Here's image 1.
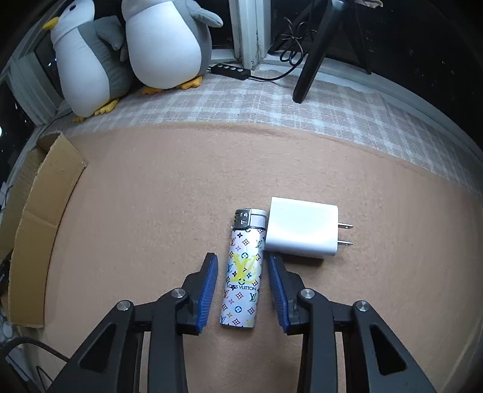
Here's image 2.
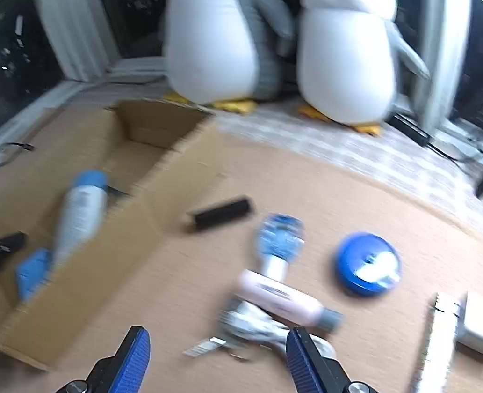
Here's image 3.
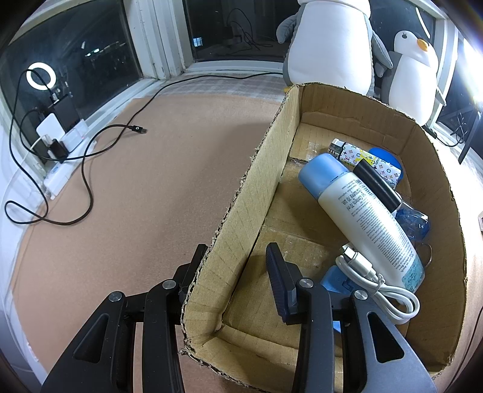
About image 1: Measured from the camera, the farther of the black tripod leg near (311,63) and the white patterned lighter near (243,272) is the black tripod leg.
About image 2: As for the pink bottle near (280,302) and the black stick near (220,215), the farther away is the black stick.
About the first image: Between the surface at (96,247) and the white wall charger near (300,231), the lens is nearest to the white wall charger near (300,231).
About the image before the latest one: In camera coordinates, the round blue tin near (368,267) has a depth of 7.5 inches.
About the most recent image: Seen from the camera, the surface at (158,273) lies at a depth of 5.2 inches.
